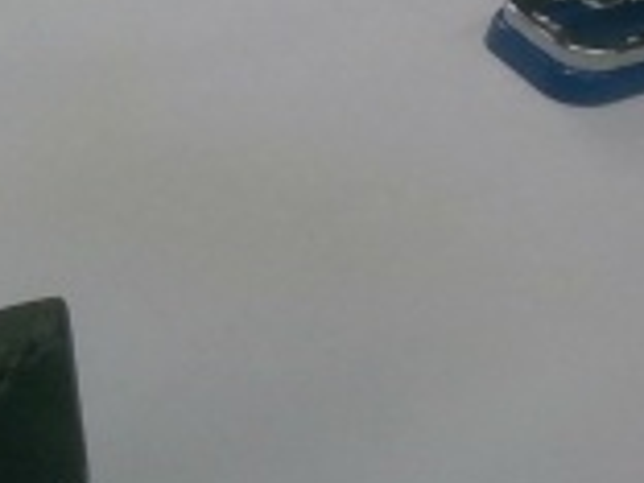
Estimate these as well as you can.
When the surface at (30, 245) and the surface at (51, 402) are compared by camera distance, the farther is the surface at (30, 245).
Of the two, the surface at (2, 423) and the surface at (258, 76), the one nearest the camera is the surface at (2, 423).
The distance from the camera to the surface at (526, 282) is 22.0 cm.
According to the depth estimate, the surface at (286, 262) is 22.7 cm from the camera.
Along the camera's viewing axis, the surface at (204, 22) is 32.6 cm out.
